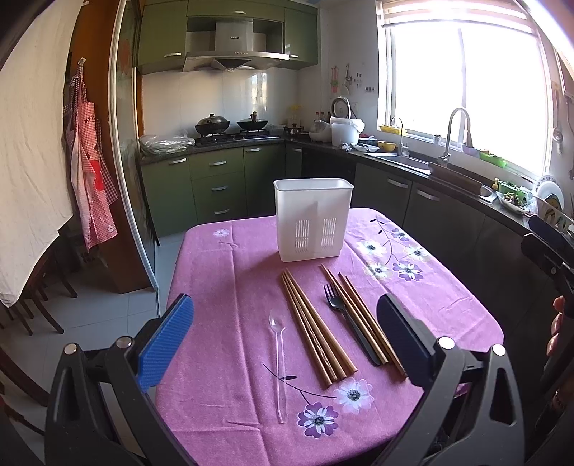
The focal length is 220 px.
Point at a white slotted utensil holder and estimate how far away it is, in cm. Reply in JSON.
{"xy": [312, 219], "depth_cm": 40.4}
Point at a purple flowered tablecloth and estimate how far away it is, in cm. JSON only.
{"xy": [230, 287], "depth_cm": 38.6}
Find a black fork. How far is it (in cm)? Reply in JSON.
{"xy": [357, 332], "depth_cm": 29.4}
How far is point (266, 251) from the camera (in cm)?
48.8
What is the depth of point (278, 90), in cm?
210.7
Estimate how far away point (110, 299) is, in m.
1.16
